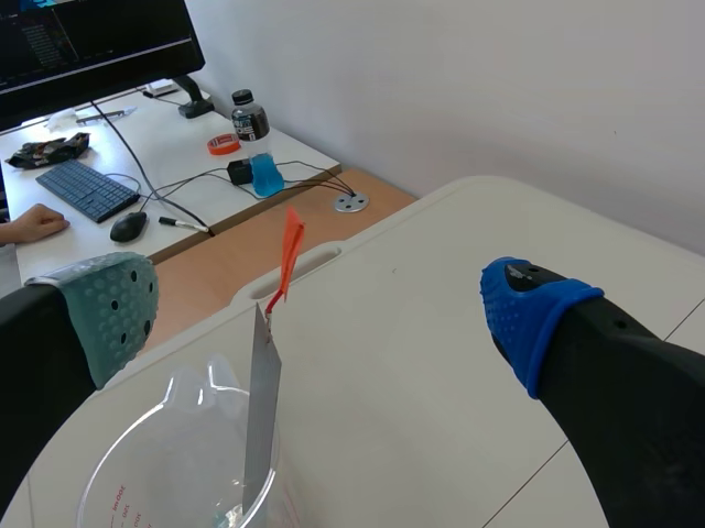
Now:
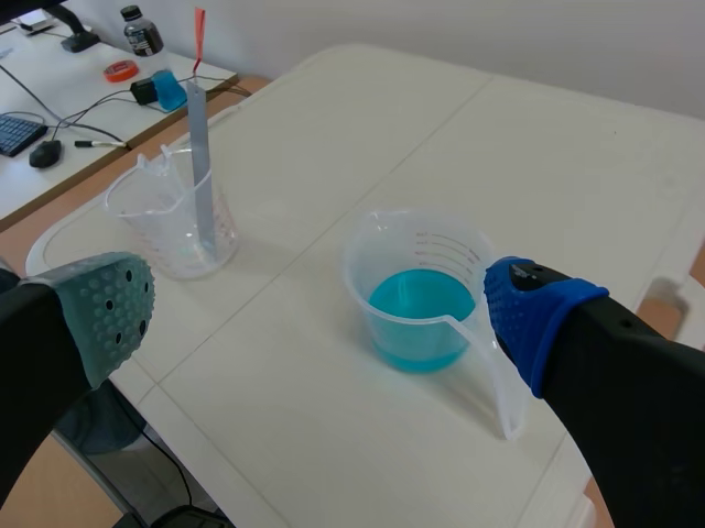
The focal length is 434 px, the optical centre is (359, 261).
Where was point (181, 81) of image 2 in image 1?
[279, 165]
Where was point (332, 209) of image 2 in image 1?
[464, 499]
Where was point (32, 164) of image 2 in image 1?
[113, 237]
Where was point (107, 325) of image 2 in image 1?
on the gripper
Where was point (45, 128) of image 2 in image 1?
[137, 196]
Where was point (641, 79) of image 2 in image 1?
out of view
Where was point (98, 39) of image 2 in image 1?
[212, 107]
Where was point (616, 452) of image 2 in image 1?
on the gripper
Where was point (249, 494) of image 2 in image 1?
out of view
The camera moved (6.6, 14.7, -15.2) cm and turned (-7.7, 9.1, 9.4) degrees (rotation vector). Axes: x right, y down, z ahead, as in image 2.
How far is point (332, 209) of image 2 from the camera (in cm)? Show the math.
Same point in image 1: (464, 499)
Lens distortion: small
Without the rotation = (464, 499) rotated by (7.7, -9.1, -9.4) degrees = (419, 410)
Parallax in y = 410 - 209 = 201 px
Pixels from centre = 410 - 261 = 149 px
Depth = (focal length * move down - pixels from centre * move ahead) / parallax = (434 * 14.7 - 149 * (-15.2)) / 201 = (6379.8 - (-2264.8)) / 201 = 8644.6 / 201 = 43.0 cm
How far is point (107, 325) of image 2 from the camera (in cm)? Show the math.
Same point in image 1: it moves with the camera, so can't triangulate
Depth by eye ~ 9.6 cm
